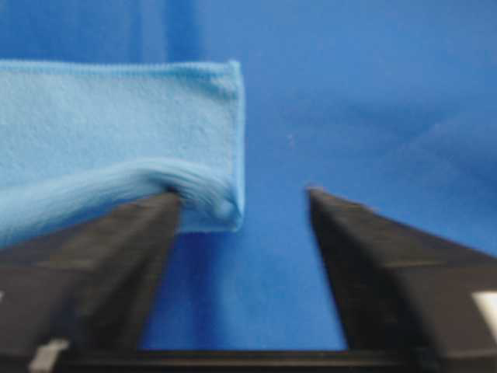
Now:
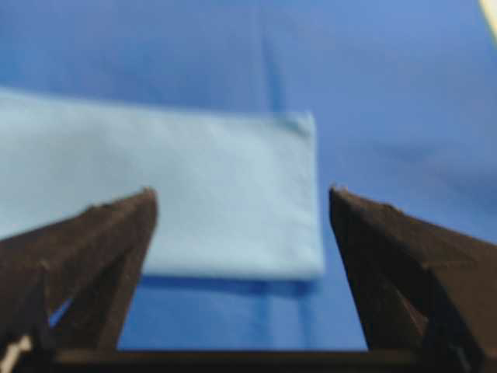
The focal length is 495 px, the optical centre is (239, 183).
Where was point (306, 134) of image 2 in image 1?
[233, 94]
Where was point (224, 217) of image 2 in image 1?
hidden
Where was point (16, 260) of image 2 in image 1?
on the gripper
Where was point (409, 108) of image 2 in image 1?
[408, 34]
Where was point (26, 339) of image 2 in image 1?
on the gripper
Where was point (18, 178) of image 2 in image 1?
out of view
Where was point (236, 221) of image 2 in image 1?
hidden
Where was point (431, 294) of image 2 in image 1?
on the gripper
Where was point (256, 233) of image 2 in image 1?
hidden
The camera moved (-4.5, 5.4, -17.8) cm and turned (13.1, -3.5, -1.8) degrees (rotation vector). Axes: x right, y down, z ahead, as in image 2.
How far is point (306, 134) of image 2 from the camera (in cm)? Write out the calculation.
In image 1: (233, 94)
Lens distortion: small
Corrected for the turn = (233, 94) rotated by (-13.1, 3.5, 1.8) degrees = (264, 208)
Disparity in y = 208 - 134 = 74 px
Pixels from centre = 208 - 183 = 25 px
Depth = (focal length * move down - pixels from centre * move ahead) / disparity = (495 * 5.4 - 25 * (-17.8)) / 74 = (2673 - (-445)) / 74 = 3118 / 74 = 42.1 cm
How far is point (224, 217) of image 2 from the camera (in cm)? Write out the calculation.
In image 1: hidden, so can't triangulate
Depth by eye ~ 36.3 cm
